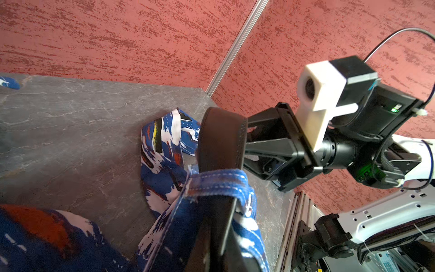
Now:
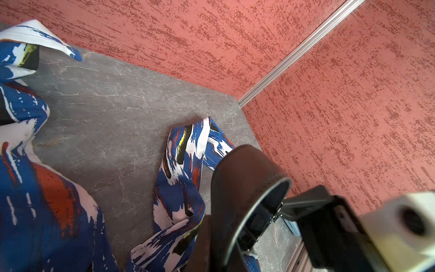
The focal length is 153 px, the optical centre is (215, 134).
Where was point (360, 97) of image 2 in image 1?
[307, 54]
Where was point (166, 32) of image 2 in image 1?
[110, 37]
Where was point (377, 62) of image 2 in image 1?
[311, 20]
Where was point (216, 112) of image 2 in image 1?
[186, 105]
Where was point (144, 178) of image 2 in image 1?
[126, 181]
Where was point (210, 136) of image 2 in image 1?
[184, 125]
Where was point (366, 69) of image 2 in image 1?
[305, 29]
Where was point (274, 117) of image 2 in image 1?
[242, 96]
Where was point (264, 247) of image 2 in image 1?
[261, 210]
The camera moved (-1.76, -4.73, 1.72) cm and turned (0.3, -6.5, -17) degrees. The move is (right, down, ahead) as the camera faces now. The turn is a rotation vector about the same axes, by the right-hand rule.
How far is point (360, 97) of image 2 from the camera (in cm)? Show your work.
In image 1: (307, 54)
Lens distortion: small, but non-square pixels can throw off triangulation
Depth ≈ 60.3 cm
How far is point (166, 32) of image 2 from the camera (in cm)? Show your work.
In image 1: (110, 37)
Lens distortion: small, but non-square pixels can throw off triangulation
Depth ≈ 45.3 cm
